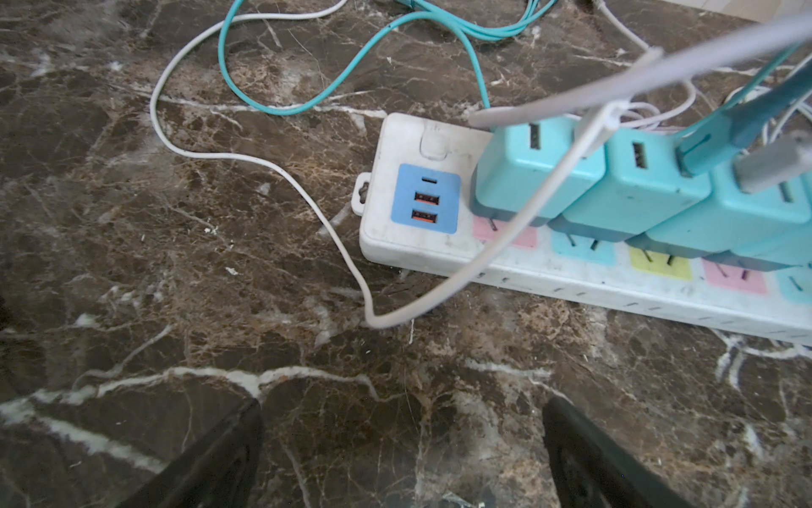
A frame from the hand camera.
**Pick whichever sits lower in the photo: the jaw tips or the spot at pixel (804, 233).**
The jaw tips.

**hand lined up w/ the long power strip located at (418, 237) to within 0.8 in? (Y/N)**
N.

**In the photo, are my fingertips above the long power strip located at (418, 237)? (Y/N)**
N.

